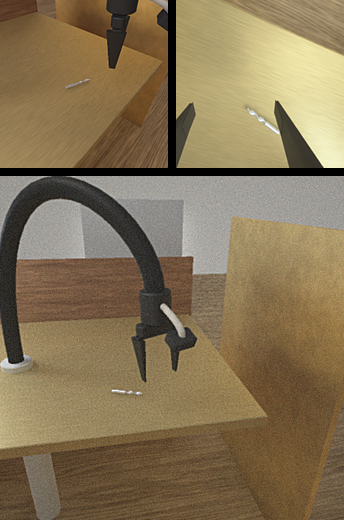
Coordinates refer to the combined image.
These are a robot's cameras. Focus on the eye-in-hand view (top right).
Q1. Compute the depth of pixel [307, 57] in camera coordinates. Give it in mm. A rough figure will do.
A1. 227 mm

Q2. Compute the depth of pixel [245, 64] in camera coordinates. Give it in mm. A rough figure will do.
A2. 222 mm

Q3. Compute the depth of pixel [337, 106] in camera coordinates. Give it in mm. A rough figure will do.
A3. 278 mm

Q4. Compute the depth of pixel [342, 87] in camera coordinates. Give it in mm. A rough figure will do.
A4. 259 mm

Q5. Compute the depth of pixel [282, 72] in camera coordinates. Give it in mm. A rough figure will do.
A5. 235 mm

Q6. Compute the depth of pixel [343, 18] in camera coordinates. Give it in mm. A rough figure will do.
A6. 842 mm

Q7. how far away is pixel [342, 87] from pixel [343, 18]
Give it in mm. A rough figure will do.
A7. 766 mm

